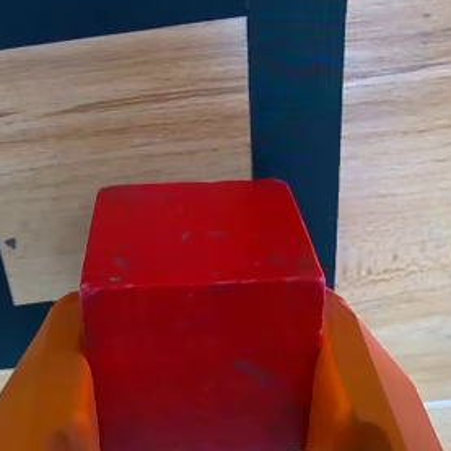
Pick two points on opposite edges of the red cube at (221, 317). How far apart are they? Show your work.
Actual size ≈ 3.9 cm
Endpoints: (83, 323), (320, 314)
Apparent size = √((320 − 83)² + (323 − 314)²) = 237 px
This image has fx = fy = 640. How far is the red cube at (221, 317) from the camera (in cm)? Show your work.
Depth = focal length × actual size / apparent size = 640 × 3.9 / 237 = 10.5 cm
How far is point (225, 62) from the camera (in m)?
0.13
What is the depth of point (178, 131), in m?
0.14
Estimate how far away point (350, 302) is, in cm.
16.5
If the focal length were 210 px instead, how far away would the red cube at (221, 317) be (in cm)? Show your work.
Depth = focal length × actual size / apparent size = 210 × 3.9 / 237 = 3.5 cm
